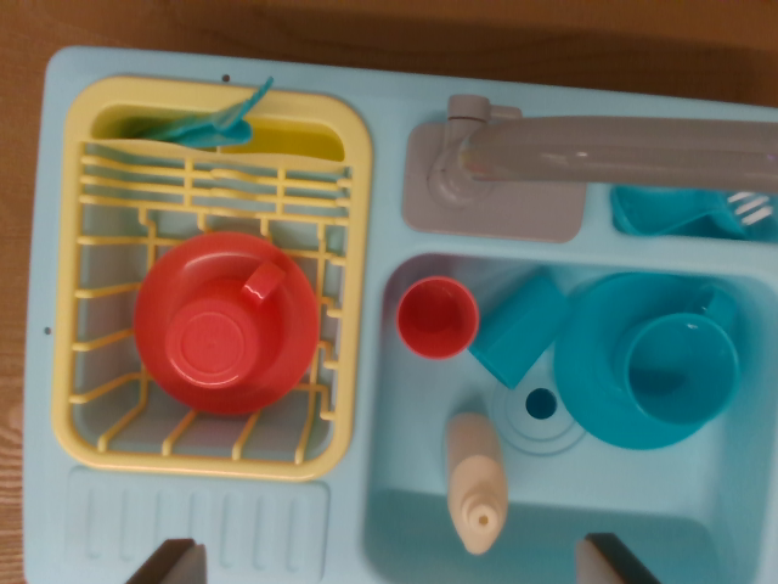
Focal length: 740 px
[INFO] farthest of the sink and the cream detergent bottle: The sink.
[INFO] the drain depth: 17 inches.
